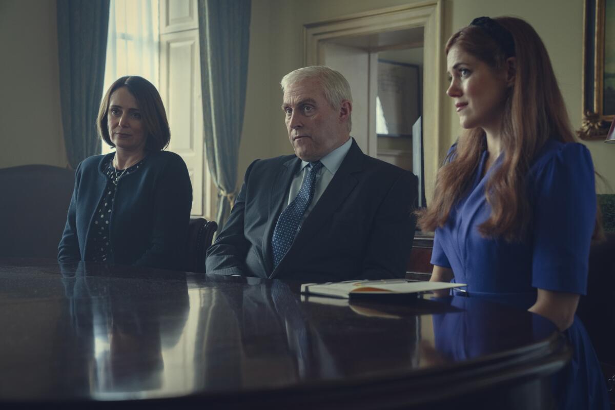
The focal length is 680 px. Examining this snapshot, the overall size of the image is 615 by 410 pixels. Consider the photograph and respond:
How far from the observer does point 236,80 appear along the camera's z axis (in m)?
5.84

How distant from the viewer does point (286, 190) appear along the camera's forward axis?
2.54 metres

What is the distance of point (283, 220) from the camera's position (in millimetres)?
2391

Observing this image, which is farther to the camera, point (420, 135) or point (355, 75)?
point (355, 75)

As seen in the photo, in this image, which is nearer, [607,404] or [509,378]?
[509,378]

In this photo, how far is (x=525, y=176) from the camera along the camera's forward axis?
5.24ft

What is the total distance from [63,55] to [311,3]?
7.91ft

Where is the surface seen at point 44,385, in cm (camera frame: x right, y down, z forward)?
(-27, 19, 70)

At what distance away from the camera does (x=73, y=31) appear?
180 inches

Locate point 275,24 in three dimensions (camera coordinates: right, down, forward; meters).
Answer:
(-0.29, -1.66, 6.26)

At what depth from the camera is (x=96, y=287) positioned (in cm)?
158

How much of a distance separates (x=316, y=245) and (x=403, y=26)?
372cm

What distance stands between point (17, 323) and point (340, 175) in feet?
4.87

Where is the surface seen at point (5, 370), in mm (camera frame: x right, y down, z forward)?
(-339, 186, 763)

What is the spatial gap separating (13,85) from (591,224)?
397 cm

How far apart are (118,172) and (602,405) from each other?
2024mm

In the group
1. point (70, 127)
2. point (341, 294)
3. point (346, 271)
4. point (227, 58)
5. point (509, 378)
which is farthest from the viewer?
point (227, 58)

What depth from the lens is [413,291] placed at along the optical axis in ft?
4.33

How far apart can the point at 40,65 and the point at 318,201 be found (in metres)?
3.02

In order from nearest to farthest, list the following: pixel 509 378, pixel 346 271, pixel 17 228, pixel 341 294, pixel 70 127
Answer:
pixel 509 378
pixel 341 294
pixel 346 271
pixel 17 228
pixel 70 127

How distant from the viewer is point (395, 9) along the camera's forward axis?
18.1 ft

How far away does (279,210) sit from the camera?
8.14ft

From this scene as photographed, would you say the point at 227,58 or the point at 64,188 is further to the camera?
the point at 227,58
